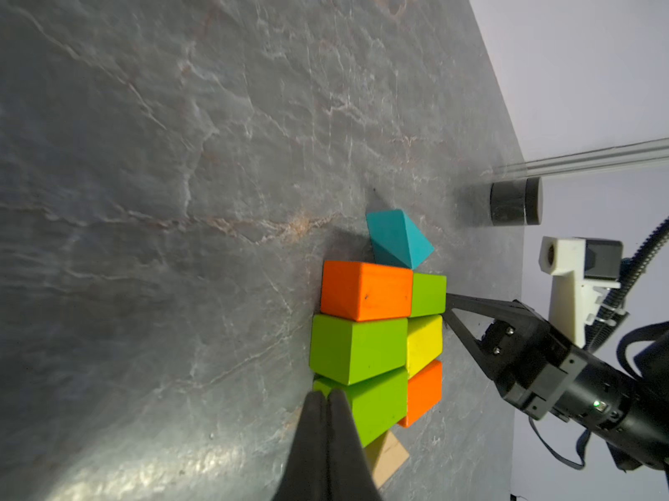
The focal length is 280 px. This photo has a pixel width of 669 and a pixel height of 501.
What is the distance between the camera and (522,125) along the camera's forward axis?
0.611 m

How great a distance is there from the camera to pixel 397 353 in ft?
0.592

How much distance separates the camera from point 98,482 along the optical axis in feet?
0.300

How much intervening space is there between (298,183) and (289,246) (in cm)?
3.4

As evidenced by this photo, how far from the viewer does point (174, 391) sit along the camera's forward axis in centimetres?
10.9

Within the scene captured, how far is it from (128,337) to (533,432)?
2.554 ft

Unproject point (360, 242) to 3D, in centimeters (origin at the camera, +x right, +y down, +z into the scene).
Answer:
(1.8, -0.5, 20.1)

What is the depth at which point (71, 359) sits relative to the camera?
0.282 ft

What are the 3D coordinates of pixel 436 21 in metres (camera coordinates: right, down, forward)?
(0.105, -0.223, 0.297)

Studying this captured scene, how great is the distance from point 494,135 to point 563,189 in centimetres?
35.6

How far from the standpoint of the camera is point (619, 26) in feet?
1.361

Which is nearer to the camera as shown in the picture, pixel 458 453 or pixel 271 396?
pixel 271 396

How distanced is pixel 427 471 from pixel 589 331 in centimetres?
19.0

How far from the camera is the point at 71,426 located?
3.39 inches

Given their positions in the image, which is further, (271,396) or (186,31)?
(271,396)

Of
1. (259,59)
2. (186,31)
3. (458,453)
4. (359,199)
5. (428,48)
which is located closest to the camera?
(186,31)

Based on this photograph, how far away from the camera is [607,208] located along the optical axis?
65.1 centimetres
